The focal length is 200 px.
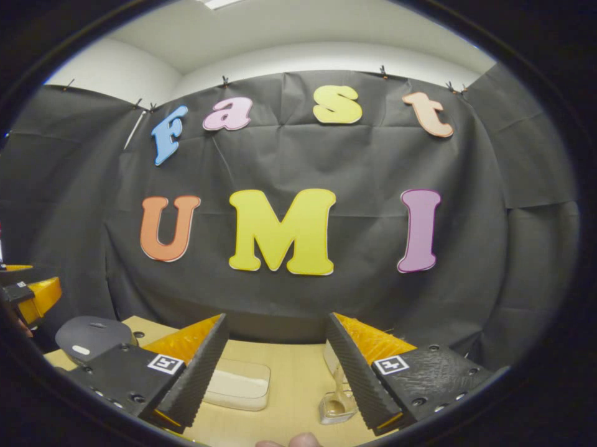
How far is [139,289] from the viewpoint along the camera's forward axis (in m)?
0.656

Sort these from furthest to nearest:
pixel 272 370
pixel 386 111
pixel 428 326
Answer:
pixel 386 111, pixel 428 326, pixel 272 370

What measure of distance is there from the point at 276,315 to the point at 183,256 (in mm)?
414

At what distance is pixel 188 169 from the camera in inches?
28.22

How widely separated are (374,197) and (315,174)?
207 millimetres

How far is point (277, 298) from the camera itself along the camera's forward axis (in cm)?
61.1

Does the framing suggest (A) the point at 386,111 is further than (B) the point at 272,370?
Yes

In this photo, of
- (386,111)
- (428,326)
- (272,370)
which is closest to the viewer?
(272,370)

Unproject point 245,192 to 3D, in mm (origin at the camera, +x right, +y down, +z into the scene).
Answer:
(-173, -123, 665)

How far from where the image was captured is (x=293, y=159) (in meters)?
0.671

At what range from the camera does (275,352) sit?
591 millimetres

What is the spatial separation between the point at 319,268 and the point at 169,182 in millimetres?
701

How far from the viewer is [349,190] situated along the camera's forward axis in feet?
2.075

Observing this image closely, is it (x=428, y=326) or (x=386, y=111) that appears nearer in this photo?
(x=428, y=326)

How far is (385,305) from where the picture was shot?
58.8 cm

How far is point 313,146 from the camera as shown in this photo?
67.7 centimetres

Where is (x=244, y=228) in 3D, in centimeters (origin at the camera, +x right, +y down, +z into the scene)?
(-17.5, 1.7, 64.6)

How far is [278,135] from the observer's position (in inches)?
27.43

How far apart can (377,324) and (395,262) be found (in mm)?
258

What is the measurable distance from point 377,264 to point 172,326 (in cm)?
85.0

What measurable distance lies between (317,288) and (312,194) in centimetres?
33.3

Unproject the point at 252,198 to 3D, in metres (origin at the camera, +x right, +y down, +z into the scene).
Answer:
(-0.147, -0.096, 0.657)
